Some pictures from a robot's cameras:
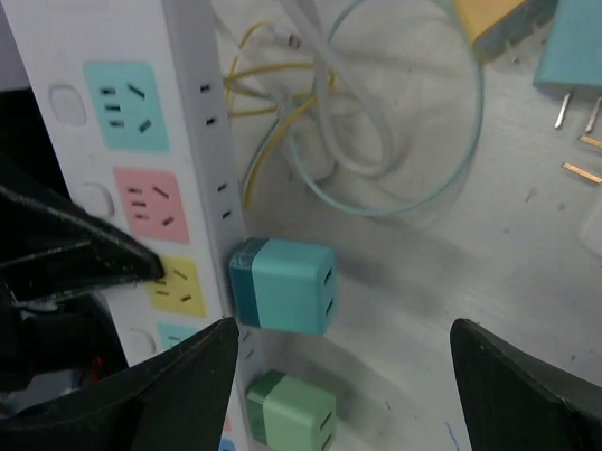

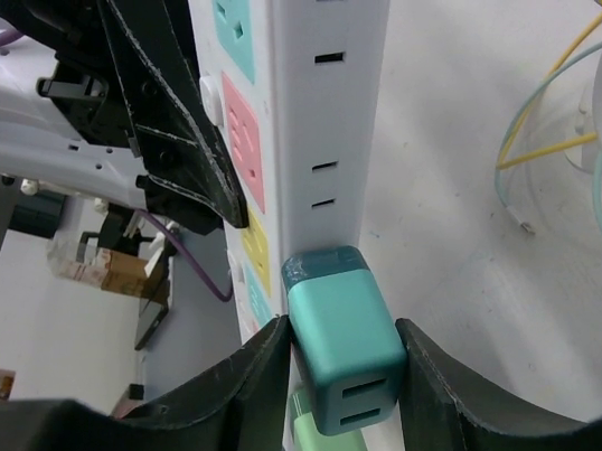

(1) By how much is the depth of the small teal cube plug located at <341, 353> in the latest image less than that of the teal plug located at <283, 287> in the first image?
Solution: 7.4 centimetres.
